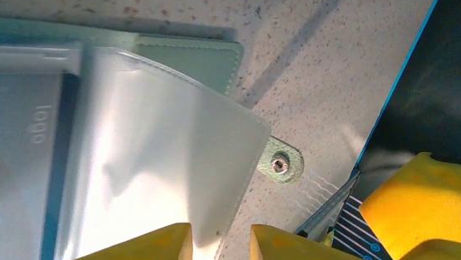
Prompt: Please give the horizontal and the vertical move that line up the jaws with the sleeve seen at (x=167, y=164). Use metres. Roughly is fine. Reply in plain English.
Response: Lining up the fingers on the sleeve seen at (x=167, y=164) means moving them 0.02 m to the left and 0.02 m up.

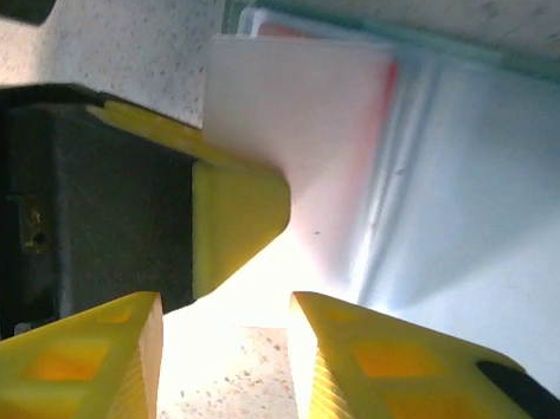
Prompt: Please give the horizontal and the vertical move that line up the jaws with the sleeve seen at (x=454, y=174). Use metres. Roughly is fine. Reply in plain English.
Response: Lining up the fingers on the sleeve seen at (x=454, y=174) means moving them 0.06 m to the right and 0.01 m up.

